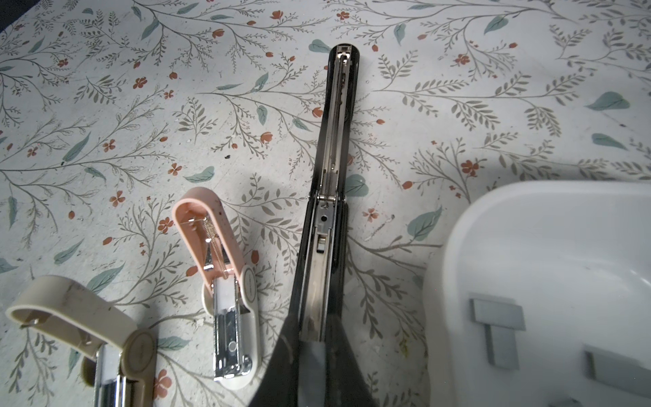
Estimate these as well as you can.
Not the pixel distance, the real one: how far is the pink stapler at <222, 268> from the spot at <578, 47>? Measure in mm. 357
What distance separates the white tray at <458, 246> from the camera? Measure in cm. 9.9
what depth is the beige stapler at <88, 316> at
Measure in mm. 121
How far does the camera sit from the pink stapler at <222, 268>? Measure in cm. 14.5
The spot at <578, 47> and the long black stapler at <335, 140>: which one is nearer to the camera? long black stapler at <335, 140>
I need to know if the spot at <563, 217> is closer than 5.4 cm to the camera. no
